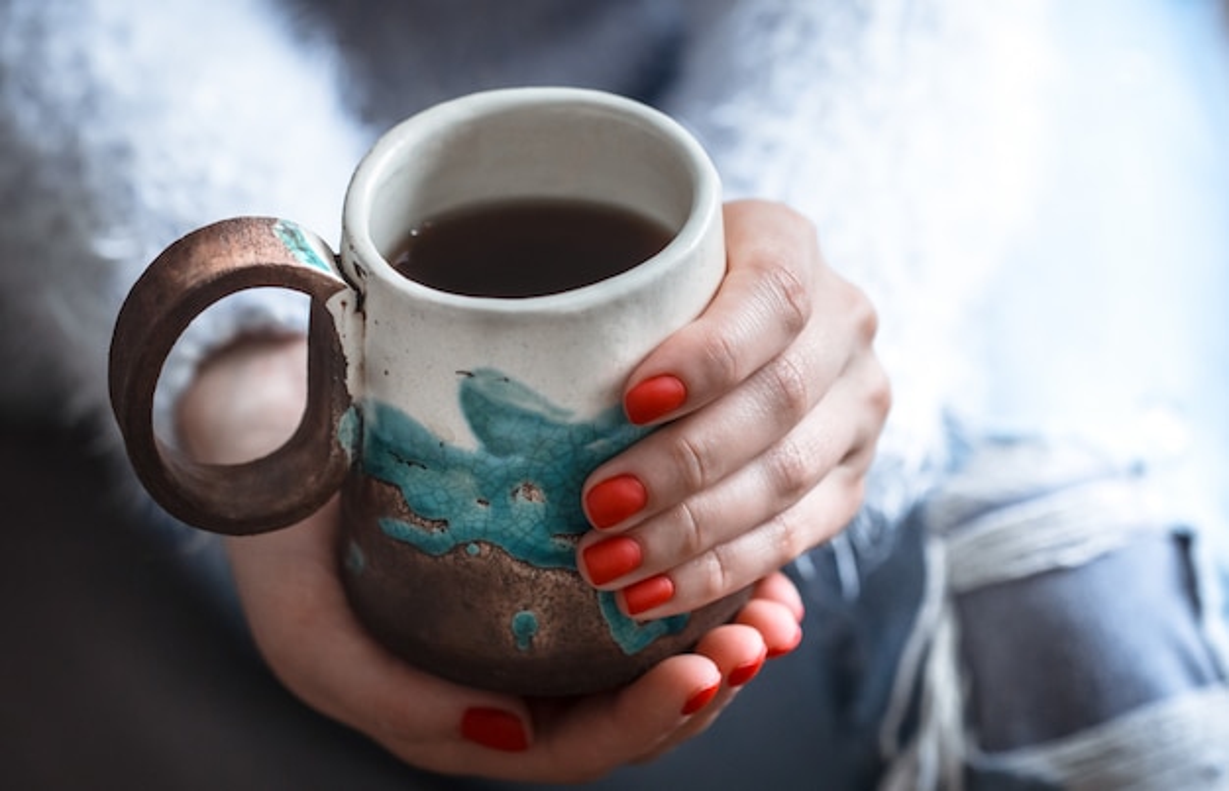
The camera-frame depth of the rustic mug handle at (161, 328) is 482 mm.
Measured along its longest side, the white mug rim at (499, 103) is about 84 mm.
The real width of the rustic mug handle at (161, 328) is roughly 50 mm.
